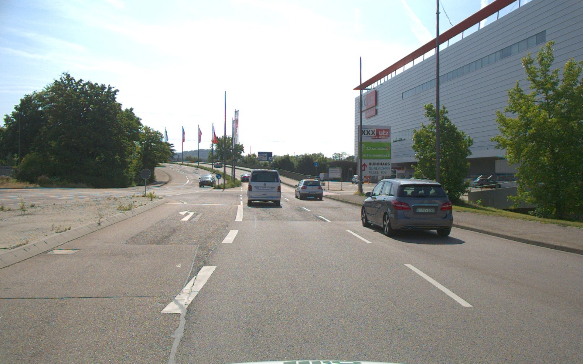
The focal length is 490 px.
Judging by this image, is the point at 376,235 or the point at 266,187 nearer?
the point at 376,235

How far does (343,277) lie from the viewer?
24.7 feet

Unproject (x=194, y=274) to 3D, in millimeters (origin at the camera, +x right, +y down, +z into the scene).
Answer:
(-1587, 1418, 7613)

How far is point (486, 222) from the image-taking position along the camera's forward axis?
1570cm

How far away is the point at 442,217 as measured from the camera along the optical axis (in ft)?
40.8

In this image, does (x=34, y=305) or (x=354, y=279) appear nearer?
(x=34, y=305)

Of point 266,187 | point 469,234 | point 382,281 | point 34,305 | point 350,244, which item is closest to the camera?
point 34,305

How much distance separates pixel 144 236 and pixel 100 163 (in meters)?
58.2

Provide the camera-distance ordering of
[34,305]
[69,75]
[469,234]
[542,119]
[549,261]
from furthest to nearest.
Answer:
[69,75], [542,119], [469,234], [549,261], [34,305]

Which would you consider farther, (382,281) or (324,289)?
(382,281)

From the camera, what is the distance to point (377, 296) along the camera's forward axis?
630 centimetres

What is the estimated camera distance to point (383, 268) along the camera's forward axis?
8014 millimetres

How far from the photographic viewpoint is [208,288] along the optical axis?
21.9ft

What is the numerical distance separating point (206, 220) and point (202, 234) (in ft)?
12.3

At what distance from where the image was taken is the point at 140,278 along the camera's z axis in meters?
7.27

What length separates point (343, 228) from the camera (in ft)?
47.8

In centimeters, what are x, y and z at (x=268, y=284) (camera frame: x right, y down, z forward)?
(-40, 143, 699)

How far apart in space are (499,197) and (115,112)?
5394 centimetres

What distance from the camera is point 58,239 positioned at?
10529mm

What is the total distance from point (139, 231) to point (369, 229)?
21.5 ft

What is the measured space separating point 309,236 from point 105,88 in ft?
215

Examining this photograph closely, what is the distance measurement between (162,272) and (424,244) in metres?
6.31

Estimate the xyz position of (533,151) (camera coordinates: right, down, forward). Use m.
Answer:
(10.87, -1.21, 22.47)
